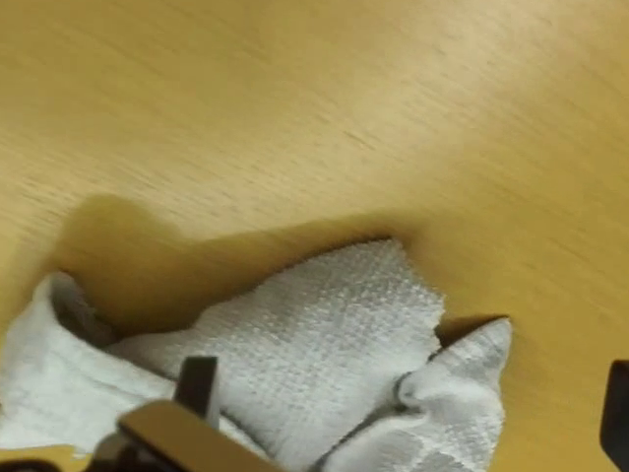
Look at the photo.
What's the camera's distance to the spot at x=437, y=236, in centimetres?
around 35.2 centimeters

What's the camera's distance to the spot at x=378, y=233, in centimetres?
around 34.9 centimeters

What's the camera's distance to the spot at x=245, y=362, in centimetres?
around 31.9 centimeters

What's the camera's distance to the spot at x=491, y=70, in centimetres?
around 30.4 centimeters

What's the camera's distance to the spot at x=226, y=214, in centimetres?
around 33.9 centimeters

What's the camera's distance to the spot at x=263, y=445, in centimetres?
around 33.6 centimeters

